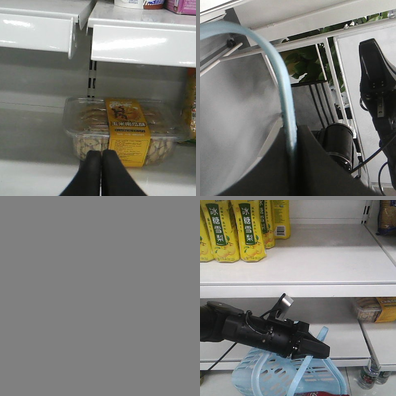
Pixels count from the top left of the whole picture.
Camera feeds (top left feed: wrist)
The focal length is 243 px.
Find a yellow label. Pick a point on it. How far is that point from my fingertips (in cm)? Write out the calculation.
Where the fingertips would meet: pixel (102, 167), depth ≈ 12.0 cm
Yellow label: pixel (123, 132), depth ≈ 43.8 cm
Ahead = object depth - fingertip depth = 43.8 - 12.0 = 31.8 cm
Right of the fingertips ≈ 3.8 cm
Down from the fingertips ≈ 1.7 cm
Total distance = sqrt(ahead^2 + right^2 + down^2) = sqrt(31.8^2 + 3.8^2 + 1.7^2) = 32.1 cm
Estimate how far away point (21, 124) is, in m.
0.60
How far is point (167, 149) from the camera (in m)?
0.47
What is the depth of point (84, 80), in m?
0.62
